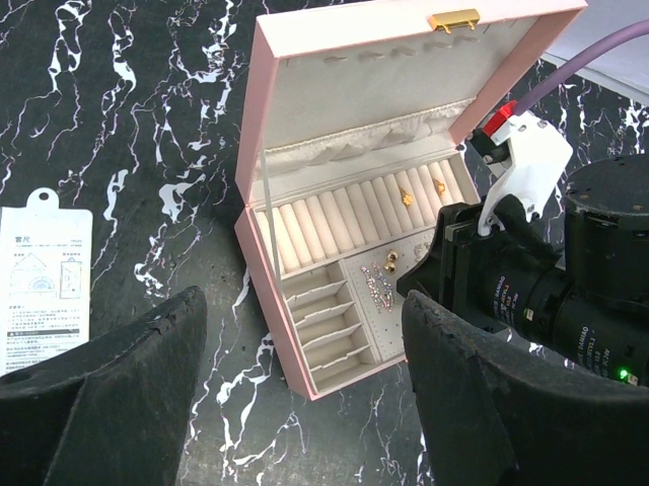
Q: Identify the one closer to the camera: the spot at pixel 547,157 or the spot at pixel 480,462.
A: The spot at pixel 480,462
Q: Determine whether the spot at pixel 440,288 or the spot at pixel 149,450 is closer to the camera.
A: The spot at pixel 149,450
Q: Does the spot at pixel 336,82 or the spot at pixel 223,207 sit farther from the camera?
A: The spot at pixel 223,207
Q: how far away is the spot at pixel 471,201 from the camera in this shot
A: 44.8 cm
